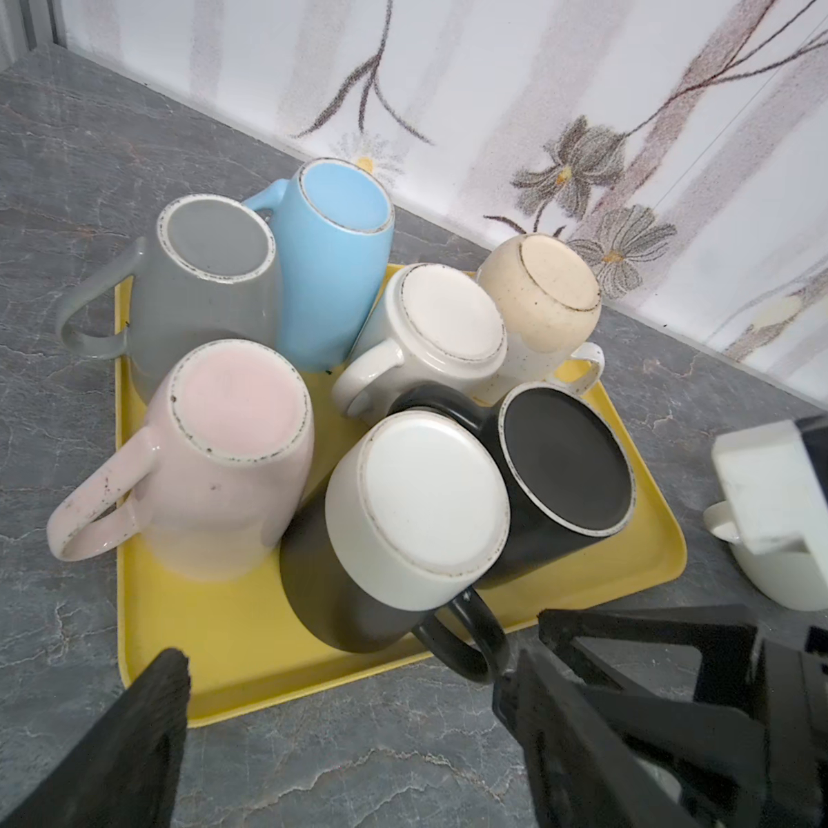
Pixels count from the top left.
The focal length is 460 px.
In image coordinates, the white mug @ (434, 329) lies on the following side of the gripper: right.
The black mug @ (549, 441), when compared with the yellow tray @ (259, 662) in the photo, sits on the right.
Considering only the image's vertical axis, the way the black mug @ (549, 441) lies from the yellow tray @ (259, 662) is up.
Along the image's vertical axis, the white mug @ (434, 329) is displaced from the yellow tray @ (259, 662) in this direction: up.
